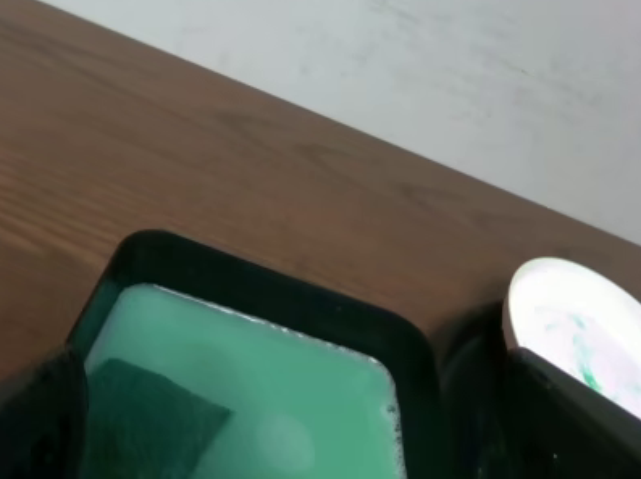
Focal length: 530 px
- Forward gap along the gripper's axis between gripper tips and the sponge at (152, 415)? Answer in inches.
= 4.0
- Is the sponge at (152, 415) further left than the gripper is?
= Yes.
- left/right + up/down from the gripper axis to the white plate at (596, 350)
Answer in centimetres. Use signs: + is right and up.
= 23.7, -21.9
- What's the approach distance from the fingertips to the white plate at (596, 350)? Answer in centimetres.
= 23.9
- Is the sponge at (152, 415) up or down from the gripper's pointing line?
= down
